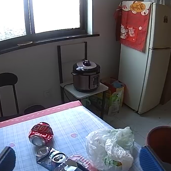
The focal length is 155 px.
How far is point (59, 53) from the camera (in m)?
1.55
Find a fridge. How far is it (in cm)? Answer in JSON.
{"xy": [147, 57], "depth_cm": 149.2}
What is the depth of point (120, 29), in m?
1.68
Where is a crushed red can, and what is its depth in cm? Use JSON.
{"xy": [41, 136], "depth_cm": 56.6}
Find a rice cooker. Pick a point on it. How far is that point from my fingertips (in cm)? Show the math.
Where the fingertips would meet: pixel (77, 145), depth ≈ 13.1 cm
Rice cooker: pixel (86, 75), depth ≈ 141.1 cm
Forward = object depth - fingertip depth = 141.1 - 13.1 = 128.0 cm
Right of the fingertips ≈ 7.7 cm
Down from the fingertips ≈ -31.5 cm
Distance = sqrt(forward^2 + right^2 + down^2) = sqrt(128.0^2 + 7.7^2 + (-31.5)^2) = 132.0 cm
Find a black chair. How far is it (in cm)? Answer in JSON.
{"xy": [4, 79], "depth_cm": 118.6}
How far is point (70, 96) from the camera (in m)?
1.65
